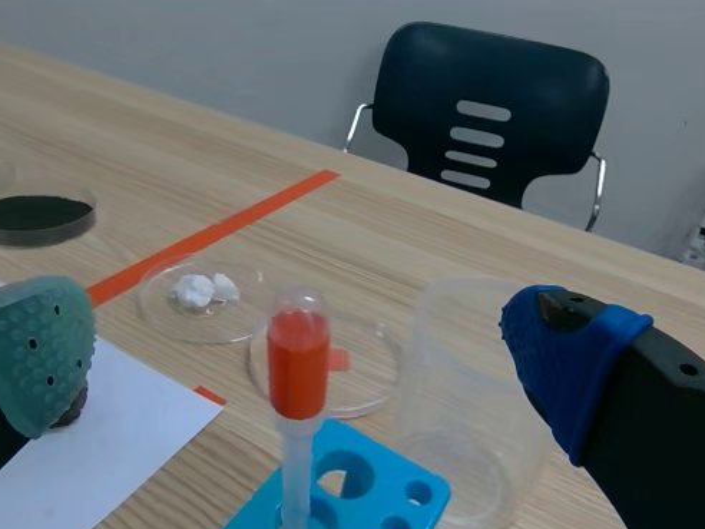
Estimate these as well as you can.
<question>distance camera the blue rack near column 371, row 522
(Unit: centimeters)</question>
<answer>16.4</answer>
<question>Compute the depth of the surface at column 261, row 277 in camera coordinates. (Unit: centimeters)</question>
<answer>40.0</answer>
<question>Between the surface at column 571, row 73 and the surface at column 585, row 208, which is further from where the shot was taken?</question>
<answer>surface at column 585, row 208</answer>
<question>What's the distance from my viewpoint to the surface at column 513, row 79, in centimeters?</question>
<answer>112.5</answer>
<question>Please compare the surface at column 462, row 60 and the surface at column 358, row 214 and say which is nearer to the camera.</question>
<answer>surface at column 358, row 214</answer>
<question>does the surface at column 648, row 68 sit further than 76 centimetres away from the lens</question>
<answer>yes</answer>
